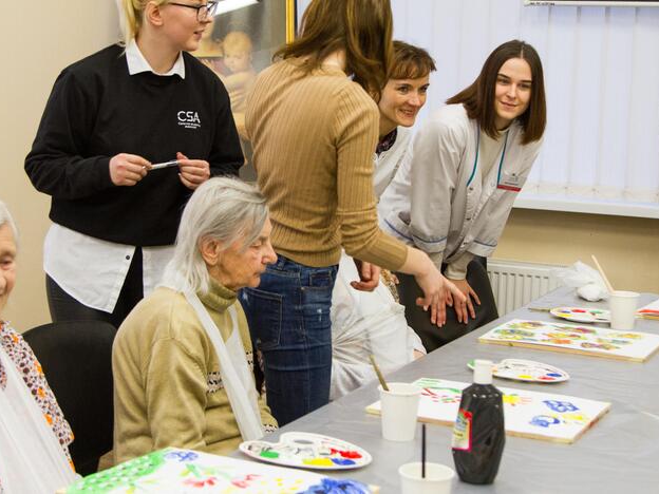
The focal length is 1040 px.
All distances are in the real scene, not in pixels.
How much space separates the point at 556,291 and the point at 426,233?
44cm

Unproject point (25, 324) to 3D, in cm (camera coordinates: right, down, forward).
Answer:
(-116, 30, 395)

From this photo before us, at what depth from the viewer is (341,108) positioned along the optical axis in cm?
214

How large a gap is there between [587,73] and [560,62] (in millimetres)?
121

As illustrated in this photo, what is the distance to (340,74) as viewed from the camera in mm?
2199

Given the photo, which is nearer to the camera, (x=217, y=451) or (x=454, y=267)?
(x=217, y=451)

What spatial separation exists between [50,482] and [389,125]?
76.1 inches

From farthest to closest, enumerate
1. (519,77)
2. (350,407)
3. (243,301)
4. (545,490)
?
1. (519,77)
2. (243,301)
3. (350,407)
4. (545,490)

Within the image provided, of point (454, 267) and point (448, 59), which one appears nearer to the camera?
point (454, 267)

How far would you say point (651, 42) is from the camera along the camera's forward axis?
4245 millimetres

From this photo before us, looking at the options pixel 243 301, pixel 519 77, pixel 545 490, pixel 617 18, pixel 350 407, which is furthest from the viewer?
pixel 617 18

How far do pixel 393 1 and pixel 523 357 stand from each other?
8.74 feet

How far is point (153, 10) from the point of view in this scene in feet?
8.21

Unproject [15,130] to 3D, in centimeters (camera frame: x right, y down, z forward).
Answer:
(-115, -43, 378)

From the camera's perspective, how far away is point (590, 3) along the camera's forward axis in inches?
166

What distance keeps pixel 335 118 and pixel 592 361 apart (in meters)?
0.79

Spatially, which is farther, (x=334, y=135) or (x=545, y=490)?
(x=334, y=135)

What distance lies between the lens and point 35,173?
2518 millimetres

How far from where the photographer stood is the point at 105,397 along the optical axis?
2107 mm

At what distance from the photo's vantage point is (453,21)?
4.54 m

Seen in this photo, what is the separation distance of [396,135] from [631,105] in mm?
1288

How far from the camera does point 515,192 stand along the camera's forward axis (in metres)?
3.43

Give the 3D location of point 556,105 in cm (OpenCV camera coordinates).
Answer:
(96, -60, 444)
